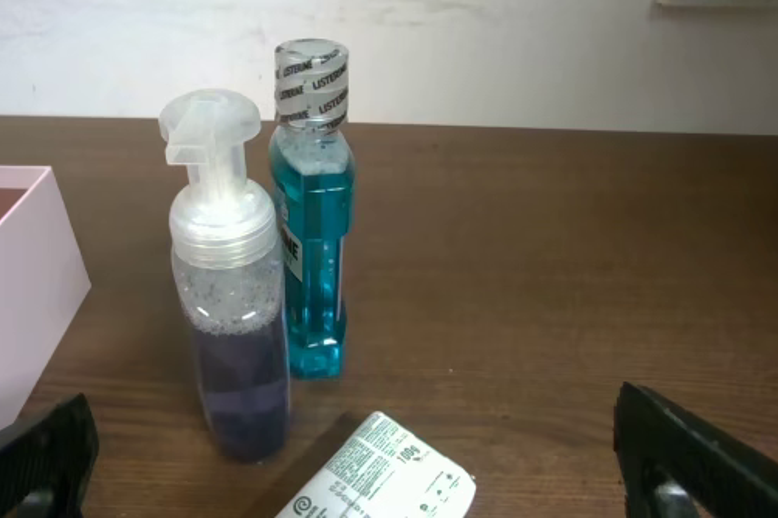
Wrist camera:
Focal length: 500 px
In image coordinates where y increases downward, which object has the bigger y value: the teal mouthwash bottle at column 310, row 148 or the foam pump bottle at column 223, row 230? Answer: the foam pump bottle
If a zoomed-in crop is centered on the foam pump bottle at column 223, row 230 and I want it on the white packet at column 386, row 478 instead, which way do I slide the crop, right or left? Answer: right
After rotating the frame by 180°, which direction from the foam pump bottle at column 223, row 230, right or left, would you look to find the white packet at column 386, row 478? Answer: left
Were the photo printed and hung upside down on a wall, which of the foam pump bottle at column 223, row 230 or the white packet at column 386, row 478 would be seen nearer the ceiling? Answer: the white packet
